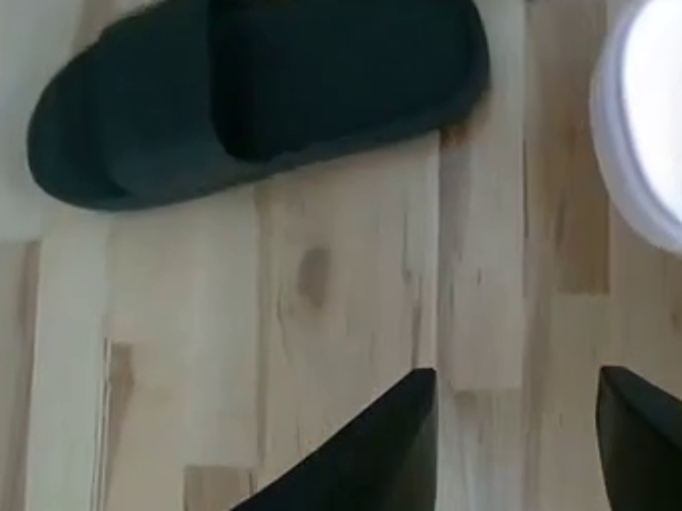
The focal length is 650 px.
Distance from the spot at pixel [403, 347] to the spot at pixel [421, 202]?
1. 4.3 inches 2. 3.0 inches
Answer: 2
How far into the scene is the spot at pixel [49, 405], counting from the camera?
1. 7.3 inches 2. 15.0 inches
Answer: 2
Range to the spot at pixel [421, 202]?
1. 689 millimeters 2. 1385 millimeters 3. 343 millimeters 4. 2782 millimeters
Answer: 3
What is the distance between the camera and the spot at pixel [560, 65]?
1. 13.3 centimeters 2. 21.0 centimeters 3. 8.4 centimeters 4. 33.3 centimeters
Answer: 4
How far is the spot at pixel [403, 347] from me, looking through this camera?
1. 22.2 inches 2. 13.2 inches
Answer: 2
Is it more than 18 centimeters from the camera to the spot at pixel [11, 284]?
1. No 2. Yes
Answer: 2
